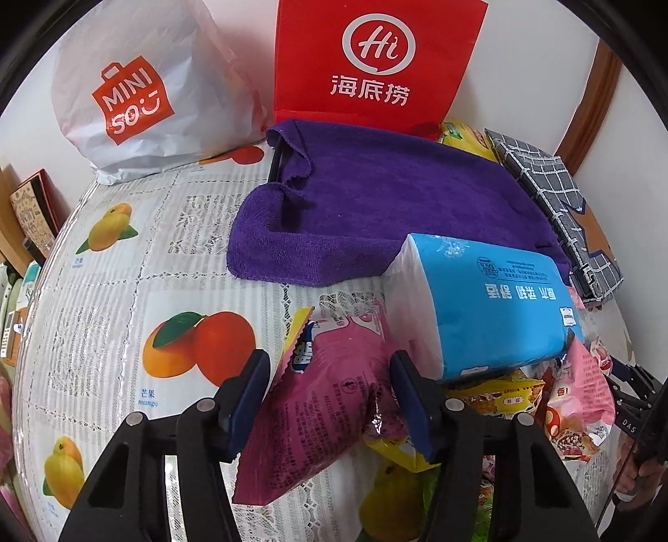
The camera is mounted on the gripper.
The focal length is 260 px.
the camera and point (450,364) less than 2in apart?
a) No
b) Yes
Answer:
a)
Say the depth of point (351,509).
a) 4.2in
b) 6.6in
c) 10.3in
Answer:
a)
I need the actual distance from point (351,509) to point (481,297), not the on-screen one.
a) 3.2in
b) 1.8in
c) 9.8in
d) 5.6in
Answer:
d)
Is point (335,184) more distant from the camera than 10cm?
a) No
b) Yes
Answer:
b)
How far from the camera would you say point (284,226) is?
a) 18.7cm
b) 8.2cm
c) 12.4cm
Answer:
a)
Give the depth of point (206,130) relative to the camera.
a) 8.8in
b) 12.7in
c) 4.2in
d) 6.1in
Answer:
a)
